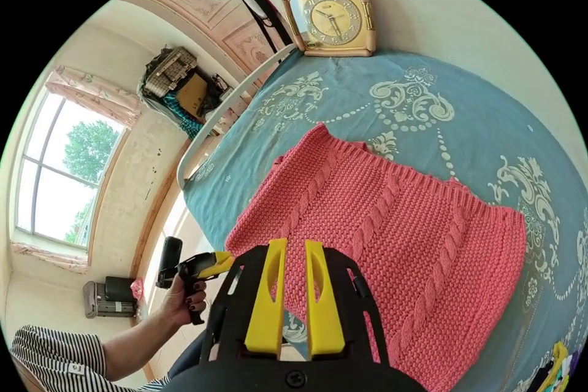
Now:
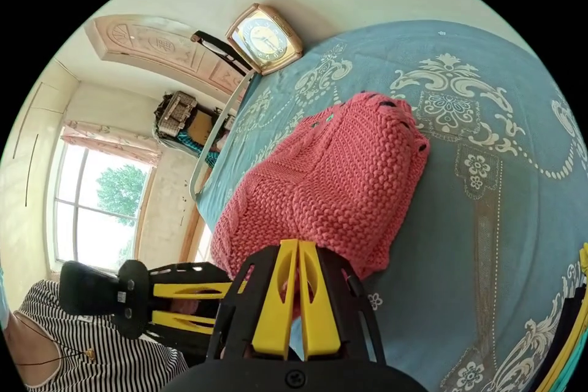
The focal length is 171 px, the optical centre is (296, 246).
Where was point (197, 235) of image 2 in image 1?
[162, 212]
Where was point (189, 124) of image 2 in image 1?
[180, 86]
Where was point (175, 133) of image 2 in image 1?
[162, 93]
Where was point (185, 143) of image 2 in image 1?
[170, 107]
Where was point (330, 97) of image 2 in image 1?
[434, 141]
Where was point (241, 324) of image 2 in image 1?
on the gripper
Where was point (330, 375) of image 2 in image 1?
on the gripper
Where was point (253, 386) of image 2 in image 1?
on the gripper
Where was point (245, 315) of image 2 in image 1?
on the gripper
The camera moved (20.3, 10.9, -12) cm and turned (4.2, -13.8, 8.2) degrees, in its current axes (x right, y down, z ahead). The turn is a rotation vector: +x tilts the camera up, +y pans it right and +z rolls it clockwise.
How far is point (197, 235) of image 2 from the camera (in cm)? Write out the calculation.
Match in image 1: (162, 212)
Lens distortion: too large to triangulate
Estimated depth ≈ 250.3 cm
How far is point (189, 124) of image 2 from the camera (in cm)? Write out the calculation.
Match in image 1: (180, 86)
Lens distortion: too large to triangulate
Estimated depth ≈ 138.6 cm
